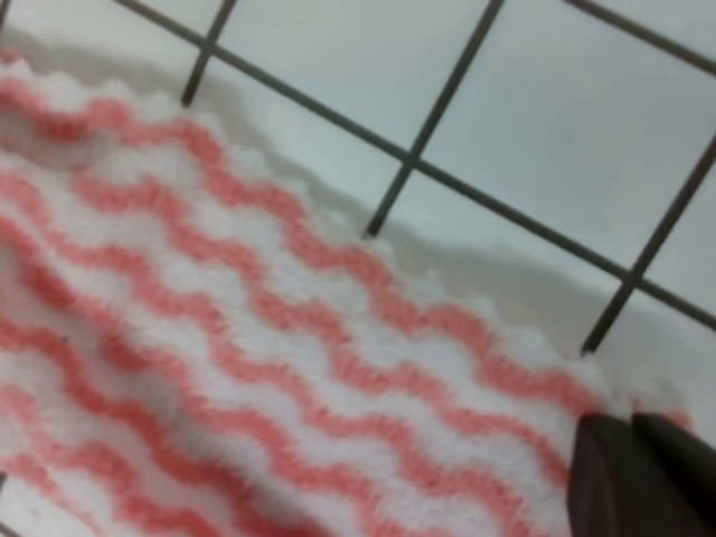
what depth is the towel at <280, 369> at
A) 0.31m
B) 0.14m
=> B)
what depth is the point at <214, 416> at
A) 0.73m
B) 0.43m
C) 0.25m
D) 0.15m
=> D)
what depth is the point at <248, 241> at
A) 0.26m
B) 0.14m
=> B)
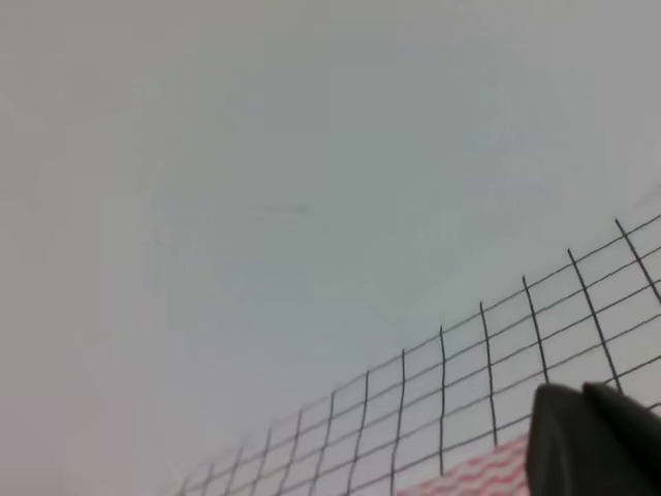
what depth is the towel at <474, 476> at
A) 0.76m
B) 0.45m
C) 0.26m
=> B)
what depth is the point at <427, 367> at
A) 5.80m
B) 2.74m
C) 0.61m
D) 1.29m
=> C)
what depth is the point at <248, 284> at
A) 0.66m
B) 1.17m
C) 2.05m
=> A)
